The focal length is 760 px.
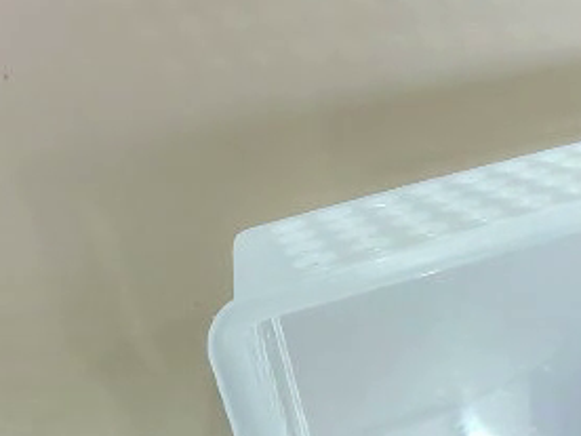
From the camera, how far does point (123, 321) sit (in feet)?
0.776

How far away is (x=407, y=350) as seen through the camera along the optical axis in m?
0.219

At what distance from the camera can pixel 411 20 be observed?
0.217 meters

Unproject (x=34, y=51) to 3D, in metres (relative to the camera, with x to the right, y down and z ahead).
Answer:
(-0.074, -0.051, 0.214)

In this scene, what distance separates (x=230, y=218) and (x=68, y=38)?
7.2 cm

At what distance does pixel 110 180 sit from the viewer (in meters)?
0.225

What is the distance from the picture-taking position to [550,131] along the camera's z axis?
22.7 cm

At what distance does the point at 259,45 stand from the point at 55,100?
6.2 cm

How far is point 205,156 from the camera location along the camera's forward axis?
0.738 feet

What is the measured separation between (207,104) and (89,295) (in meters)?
0.071

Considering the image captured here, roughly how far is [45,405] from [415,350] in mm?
125

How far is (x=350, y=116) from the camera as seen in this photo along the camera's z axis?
0.734ft

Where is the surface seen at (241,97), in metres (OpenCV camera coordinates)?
(-0.014, -0.035, 0.221)

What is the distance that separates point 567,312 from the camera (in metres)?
0.223

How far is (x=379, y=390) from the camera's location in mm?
222

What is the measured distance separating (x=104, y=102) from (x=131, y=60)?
0.015 metres

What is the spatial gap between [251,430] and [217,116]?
0.373 feet

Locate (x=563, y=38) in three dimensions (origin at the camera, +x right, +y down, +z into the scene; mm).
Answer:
(83, -56, 220)
